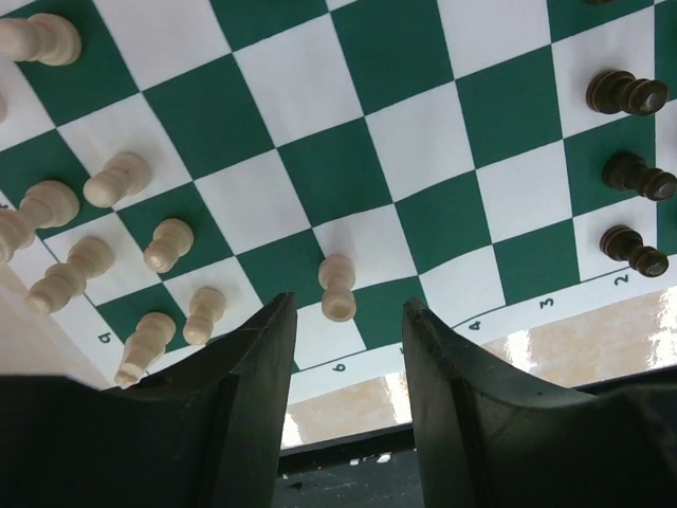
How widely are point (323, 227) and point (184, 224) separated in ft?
0.193

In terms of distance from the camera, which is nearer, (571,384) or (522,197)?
(522,197)

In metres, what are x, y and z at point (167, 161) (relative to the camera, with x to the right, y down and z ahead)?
(-0.070, -0.037, 0.164)

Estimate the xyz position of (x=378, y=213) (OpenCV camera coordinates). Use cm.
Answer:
(1.5, -1.8, 17.8)

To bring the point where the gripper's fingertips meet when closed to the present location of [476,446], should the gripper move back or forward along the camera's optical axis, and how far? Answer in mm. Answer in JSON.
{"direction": "back", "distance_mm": 87}

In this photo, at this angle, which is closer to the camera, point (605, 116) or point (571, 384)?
point (605, 116)

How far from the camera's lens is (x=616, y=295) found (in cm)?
20.6

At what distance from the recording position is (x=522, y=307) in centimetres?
20.6

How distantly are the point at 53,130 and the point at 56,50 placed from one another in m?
0.034

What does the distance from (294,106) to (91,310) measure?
0.447 ft

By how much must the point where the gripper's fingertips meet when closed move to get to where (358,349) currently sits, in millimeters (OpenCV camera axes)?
(6, 30, 64)

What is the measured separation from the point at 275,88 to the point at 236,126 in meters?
0.021

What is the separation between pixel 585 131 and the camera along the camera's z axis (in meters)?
0.167

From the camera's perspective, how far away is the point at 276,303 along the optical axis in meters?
0.134

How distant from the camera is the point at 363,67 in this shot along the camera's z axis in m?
0.151

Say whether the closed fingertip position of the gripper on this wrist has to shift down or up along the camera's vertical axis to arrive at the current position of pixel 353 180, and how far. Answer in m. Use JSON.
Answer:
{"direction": "up", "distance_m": 0.050}

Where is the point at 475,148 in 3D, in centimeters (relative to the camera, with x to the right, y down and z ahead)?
(5.4, -4.3, 16.8)

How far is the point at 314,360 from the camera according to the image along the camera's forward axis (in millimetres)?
215

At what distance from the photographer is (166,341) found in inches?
7.58

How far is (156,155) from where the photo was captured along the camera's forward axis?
0.163 meters

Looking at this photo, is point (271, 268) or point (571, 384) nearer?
point (271, 268)

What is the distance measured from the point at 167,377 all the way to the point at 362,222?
0.117 m

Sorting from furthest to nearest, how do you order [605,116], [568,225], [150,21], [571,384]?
1. [571,384]
2. [568,225]
3. [605,116]
4. [150,21]

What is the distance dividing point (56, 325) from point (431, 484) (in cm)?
19.0

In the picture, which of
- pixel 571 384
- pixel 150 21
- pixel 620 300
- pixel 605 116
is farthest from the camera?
pixel 571 384

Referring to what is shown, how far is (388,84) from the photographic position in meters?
0.155

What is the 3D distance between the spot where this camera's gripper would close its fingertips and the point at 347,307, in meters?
0.015
